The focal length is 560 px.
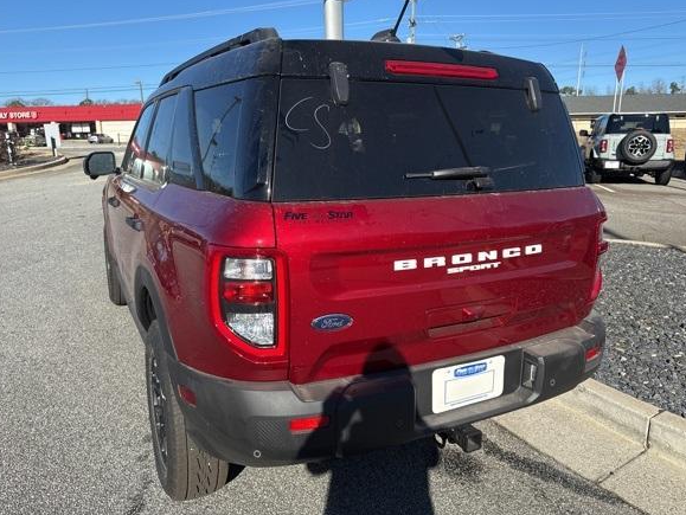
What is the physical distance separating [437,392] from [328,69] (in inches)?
52.8

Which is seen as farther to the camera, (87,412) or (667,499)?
(87,412)

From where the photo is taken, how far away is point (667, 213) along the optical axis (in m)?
10.4

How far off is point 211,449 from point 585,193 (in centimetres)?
204

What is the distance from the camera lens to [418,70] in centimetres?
235

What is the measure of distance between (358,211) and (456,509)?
1.49 m

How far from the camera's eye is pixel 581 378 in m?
2.61

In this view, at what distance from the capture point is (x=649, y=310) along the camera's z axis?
15.3ft

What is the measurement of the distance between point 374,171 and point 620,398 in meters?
2.06

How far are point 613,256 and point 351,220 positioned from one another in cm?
544

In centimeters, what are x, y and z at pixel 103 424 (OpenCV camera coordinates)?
(-141, 99, 332)

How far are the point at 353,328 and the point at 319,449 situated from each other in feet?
1.50

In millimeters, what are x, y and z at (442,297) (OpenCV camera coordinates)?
(392, 159, 2203)

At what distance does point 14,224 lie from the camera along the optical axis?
401 inches

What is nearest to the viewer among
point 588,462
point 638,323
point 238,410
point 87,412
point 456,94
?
point 238,410

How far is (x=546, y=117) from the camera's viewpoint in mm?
2696

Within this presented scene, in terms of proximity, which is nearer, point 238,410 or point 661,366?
point 238,410

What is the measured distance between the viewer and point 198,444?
228 centimetres

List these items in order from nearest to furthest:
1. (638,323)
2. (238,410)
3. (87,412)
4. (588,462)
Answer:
1. (238,410)
2. (588,462)
3. (87,412)
4. (638,323)

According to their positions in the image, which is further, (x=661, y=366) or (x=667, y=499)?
(x=661, y=366)

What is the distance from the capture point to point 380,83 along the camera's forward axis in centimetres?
227

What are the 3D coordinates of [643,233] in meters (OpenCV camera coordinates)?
(4.50, -0.35, 8.33)

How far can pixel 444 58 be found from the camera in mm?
2448
